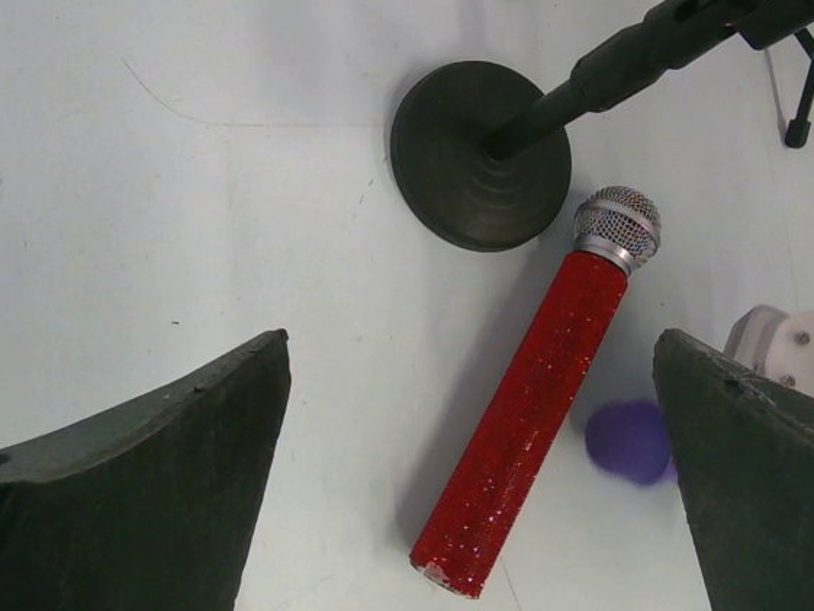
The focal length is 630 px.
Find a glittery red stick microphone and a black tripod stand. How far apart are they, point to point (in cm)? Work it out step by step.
Glittery red stick microphone: pixel (462, 539), depth ≈ 29.5 cm
Black tripod stand: pixel (479, 138), depth ≈ 34.3 cm
Difference across the image ≈ 19.9 cm
Depth difference = 34.3 − 29.5 = 4.8 cm
Total distance = √(difference across the image² + depth difference²) = √(19.9² + 4.8²) = 20.5 cm
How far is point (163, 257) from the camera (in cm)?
28.4
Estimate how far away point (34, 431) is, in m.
0.255
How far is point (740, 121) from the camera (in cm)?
46.4
